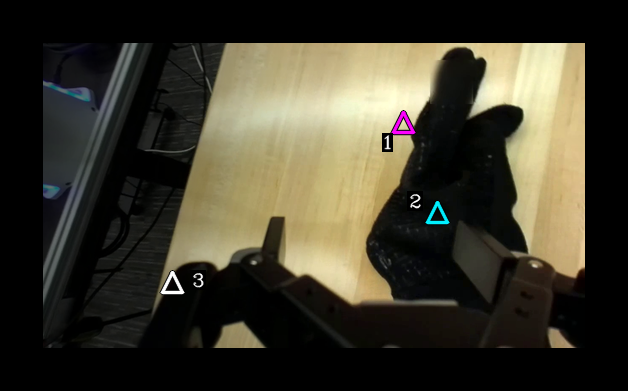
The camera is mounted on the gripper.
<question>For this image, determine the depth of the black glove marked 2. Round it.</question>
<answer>The camera depth at the black glove marked 2 is 19 cm.</answer>
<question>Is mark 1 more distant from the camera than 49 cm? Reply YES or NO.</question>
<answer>NO</answer>
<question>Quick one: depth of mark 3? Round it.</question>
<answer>Along the camera's viewing axis, mark 3 is 10 cm out.</answer>
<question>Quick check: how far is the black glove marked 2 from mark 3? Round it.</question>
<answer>Going straight from the black glove marked 2 to mark 3 covers 15 cm.</answer>
